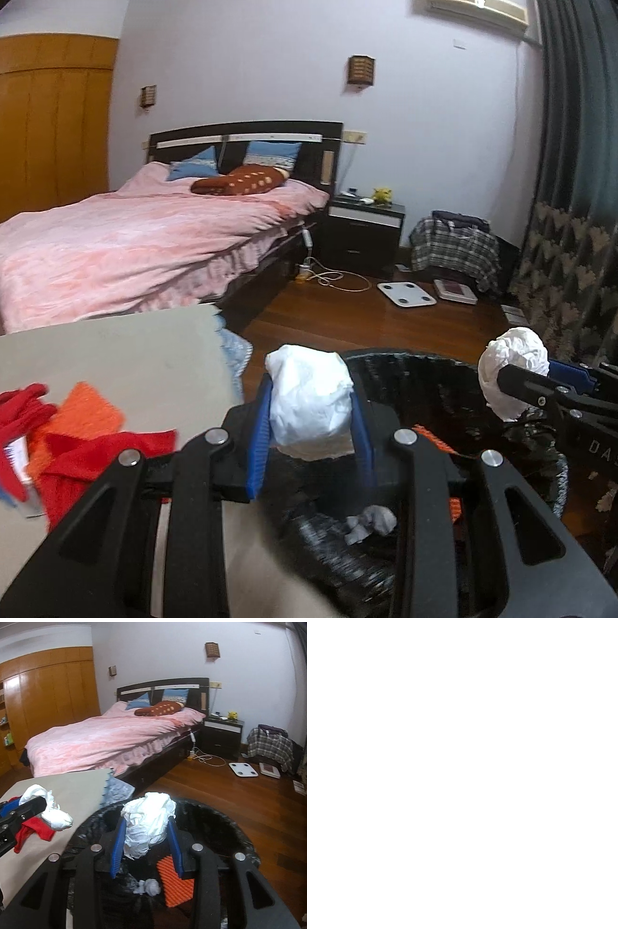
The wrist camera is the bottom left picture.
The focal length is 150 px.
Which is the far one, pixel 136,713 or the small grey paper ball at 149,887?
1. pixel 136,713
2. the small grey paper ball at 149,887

1

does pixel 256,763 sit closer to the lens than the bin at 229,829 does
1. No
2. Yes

1

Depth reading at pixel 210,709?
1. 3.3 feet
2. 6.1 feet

2

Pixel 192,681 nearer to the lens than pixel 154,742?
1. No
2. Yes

1

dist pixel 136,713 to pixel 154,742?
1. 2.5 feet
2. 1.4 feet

1

